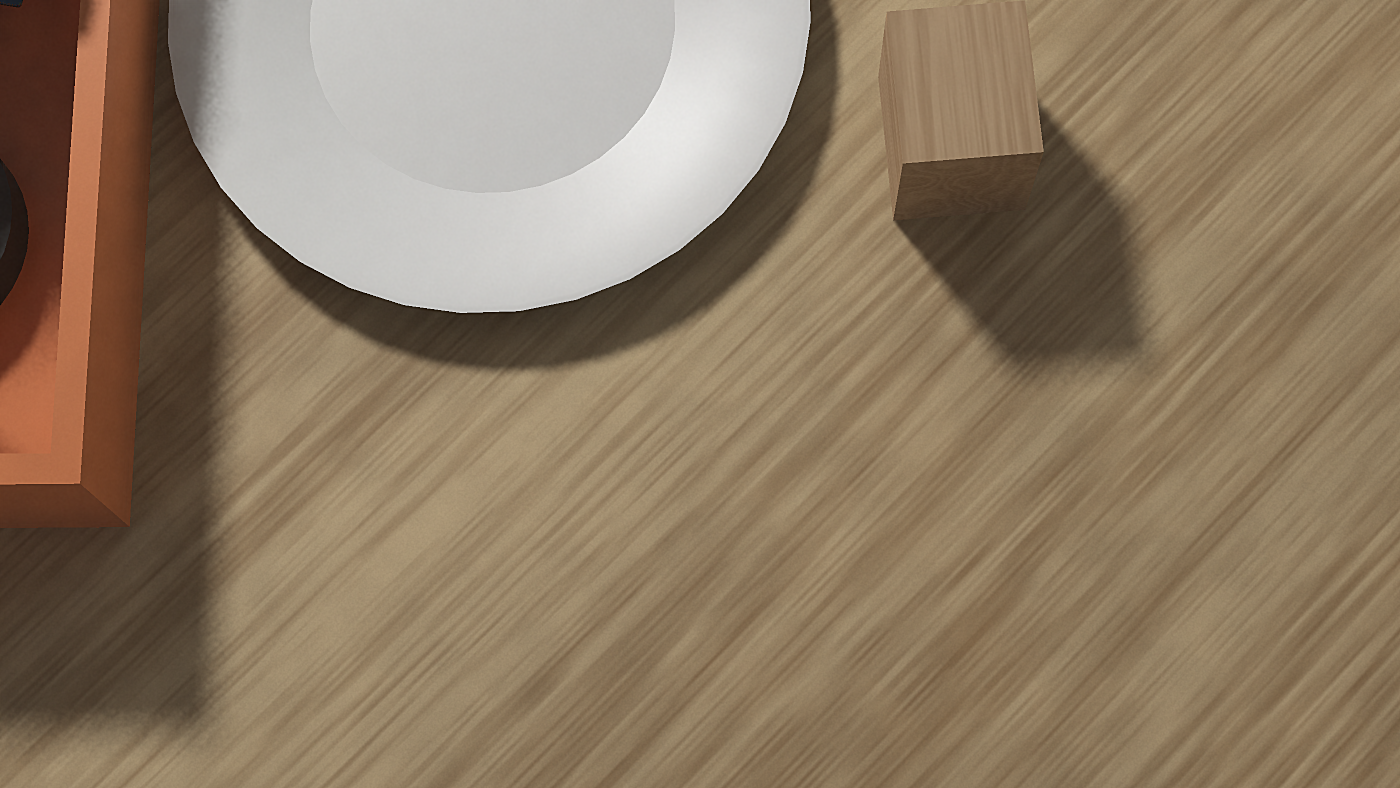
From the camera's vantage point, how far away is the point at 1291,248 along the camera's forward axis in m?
1.000

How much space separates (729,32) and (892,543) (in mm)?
220

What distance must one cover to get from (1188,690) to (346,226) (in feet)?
1.235

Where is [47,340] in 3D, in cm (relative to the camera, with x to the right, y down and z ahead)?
(-26.1, -2.1, 99.7)

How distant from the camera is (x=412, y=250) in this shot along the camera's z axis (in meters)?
0.993

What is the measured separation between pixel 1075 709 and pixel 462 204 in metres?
0.314

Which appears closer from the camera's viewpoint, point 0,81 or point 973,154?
point 973,154

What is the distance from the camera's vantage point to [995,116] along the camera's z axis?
947mm

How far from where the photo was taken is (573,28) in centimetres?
102.6

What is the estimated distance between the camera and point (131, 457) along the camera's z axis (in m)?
0.983

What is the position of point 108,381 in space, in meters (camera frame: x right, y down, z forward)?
(-0.225, -0.005, 0.949)

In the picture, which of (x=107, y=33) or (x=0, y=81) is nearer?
(x=107, y=33)

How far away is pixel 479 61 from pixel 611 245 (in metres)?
0.101

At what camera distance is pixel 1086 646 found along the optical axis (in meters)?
0.959

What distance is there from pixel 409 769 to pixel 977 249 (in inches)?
11.97

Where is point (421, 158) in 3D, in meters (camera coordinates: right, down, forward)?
(-0.113, -0.096, 1.013)

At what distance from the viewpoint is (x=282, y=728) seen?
3.141 ft

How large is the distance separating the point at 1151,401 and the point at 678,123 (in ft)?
0.720

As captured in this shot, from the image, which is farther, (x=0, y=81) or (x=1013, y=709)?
(x=0, y=81)

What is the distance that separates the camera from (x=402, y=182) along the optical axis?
3.310ft

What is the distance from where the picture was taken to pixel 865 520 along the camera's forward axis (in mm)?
974
